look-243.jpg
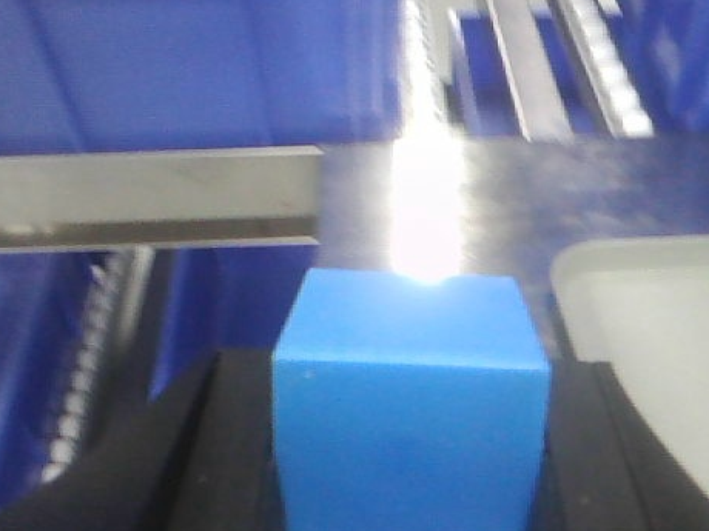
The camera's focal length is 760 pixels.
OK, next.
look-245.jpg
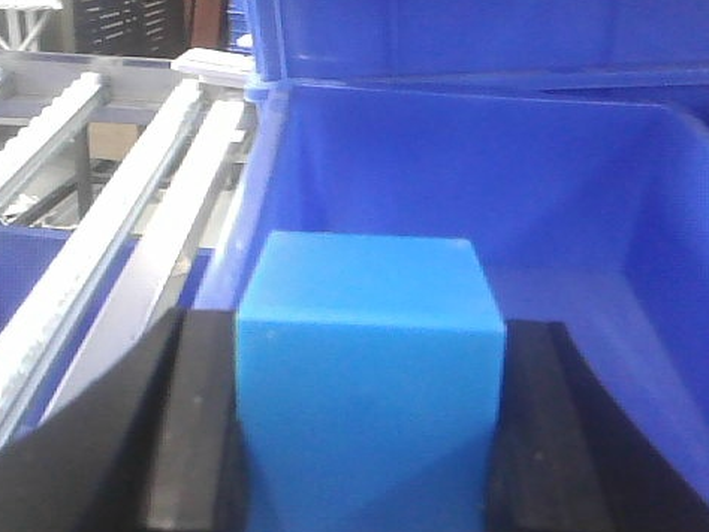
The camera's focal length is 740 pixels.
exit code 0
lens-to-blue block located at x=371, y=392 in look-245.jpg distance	9.9 centimetres
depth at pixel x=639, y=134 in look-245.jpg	63.0 centimetres
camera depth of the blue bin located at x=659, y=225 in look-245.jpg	61.1 centimetres
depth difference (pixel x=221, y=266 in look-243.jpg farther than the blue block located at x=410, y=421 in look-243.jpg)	104.9 centimetres
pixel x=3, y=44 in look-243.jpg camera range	49.1 centimetres
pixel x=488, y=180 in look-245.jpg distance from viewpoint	65.7 centimetres
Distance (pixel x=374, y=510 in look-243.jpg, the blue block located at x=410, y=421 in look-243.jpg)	1.6 centimetres
